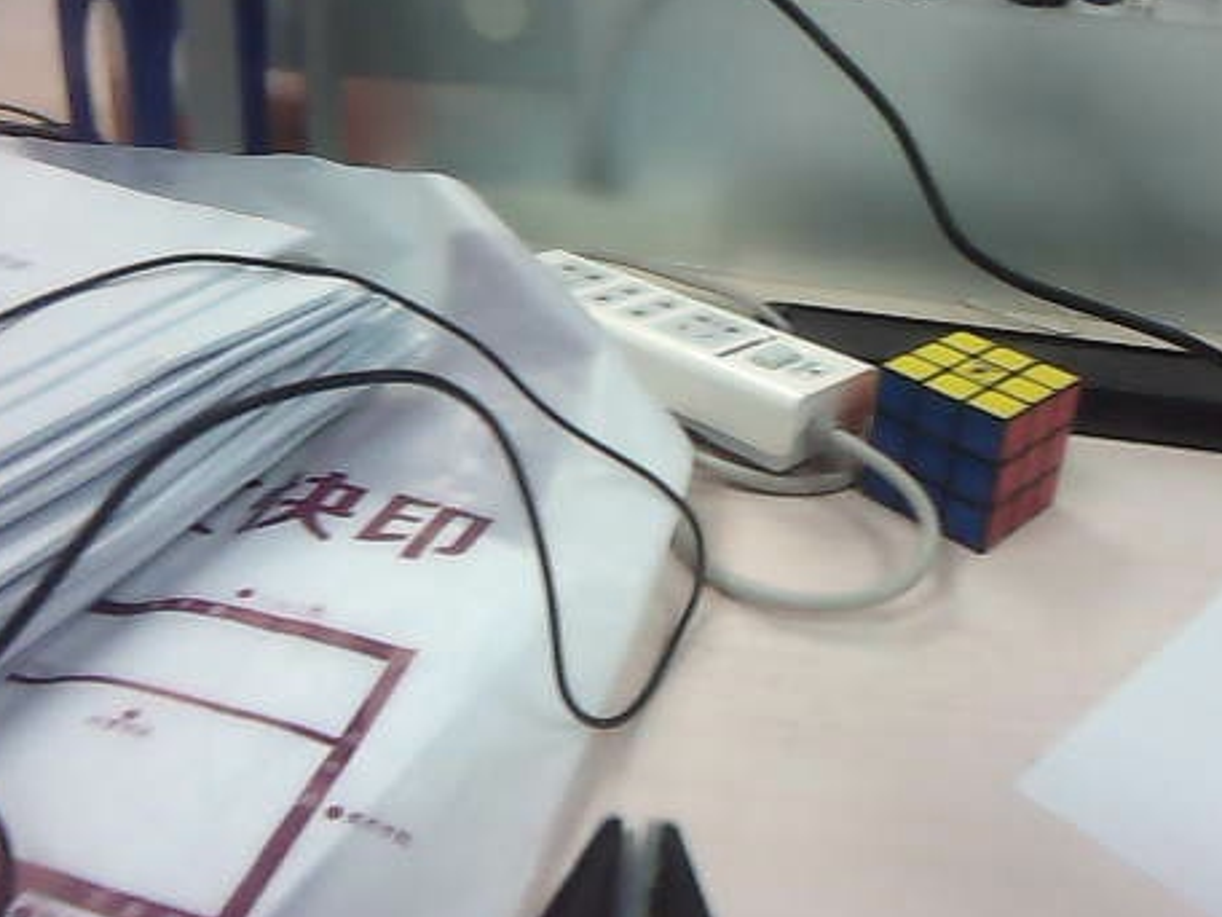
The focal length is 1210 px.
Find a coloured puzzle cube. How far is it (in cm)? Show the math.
Location: (982, 435)
Edge pixels: (874, 413), (1059, 467)
Size in pixels = √((1059 − 874)² + (467 − 413)²) = 193 px
Actual size ≈ 7.5 cm
Depth = focal length × actual size ÷ size in pixels = 1210 × 7.5 ÷ 193 = 47.0 cm
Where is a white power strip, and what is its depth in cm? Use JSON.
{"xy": [695, 347], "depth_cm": 49.5}
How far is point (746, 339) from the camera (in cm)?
50.6
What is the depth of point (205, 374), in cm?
35.8
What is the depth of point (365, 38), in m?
0.646
